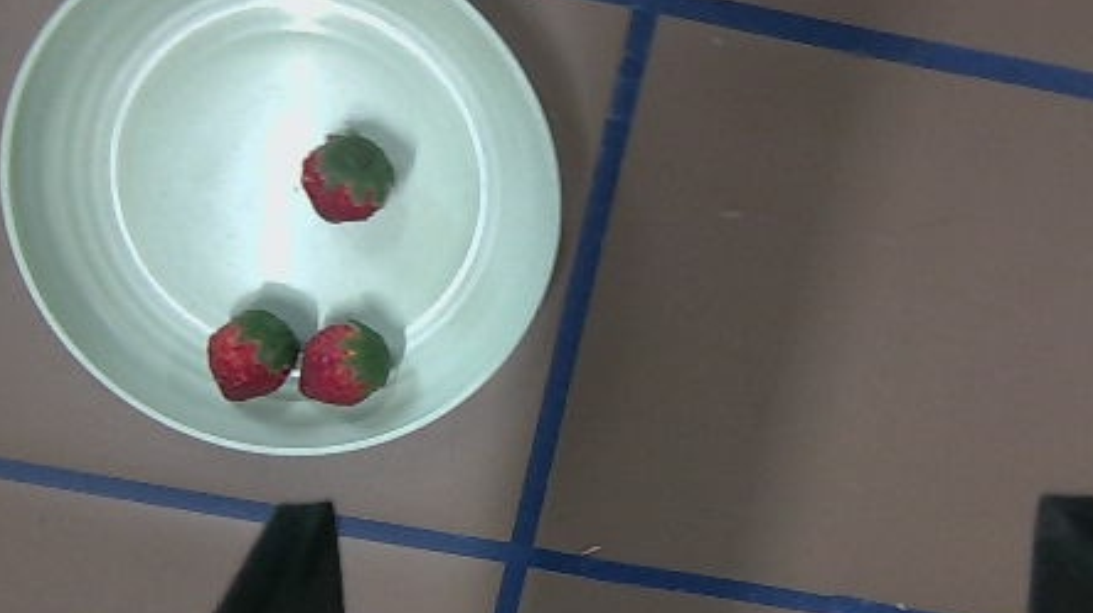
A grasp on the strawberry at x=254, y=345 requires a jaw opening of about 3.3 centimetres.
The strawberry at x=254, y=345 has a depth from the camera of 42.7 centimetres.
